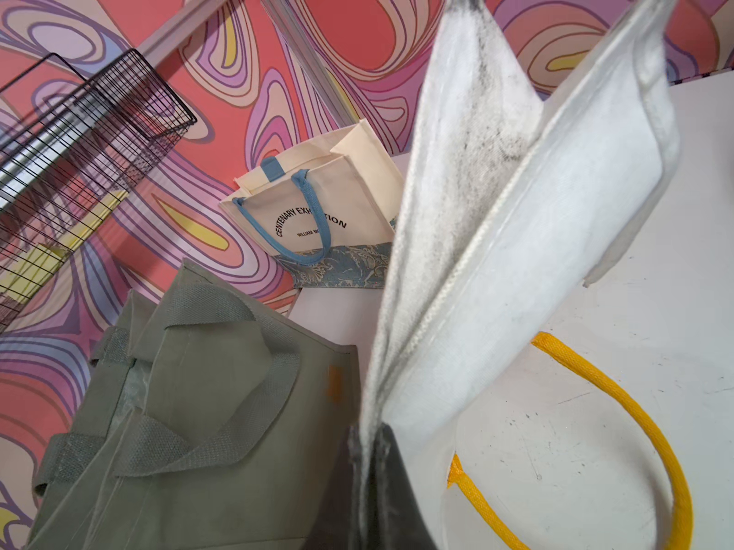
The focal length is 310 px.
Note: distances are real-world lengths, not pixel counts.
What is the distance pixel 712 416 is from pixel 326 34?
2.788 ft

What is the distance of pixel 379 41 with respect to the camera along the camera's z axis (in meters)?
0.654

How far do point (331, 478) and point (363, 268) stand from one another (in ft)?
1.660

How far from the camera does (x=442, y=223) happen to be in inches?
3.79

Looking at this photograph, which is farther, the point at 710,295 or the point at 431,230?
the point at 710,295

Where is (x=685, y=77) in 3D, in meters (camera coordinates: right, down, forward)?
(0.536, -0.312, 0.515)

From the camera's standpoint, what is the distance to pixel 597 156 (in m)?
0.108

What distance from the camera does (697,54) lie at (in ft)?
1.597

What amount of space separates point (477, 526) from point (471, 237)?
1.152ft

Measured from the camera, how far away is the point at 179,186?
555mm

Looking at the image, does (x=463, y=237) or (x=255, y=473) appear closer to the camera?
(x=463, y=237)

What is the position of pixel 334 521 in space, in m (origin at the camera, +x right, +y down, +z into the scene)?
(-0.007, 0.046, 0.061)

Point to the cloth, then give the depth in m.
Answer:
(518, 228), 0.102 m

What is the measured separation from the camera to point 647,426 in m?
0.288

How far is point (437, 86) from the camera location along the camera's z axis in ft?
0.297

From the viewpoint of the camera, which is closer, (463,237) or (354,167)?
(463,237)

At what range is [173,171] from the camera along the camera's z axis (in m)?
0.545

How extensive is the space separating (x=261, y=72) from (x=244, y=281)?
16.90 inches
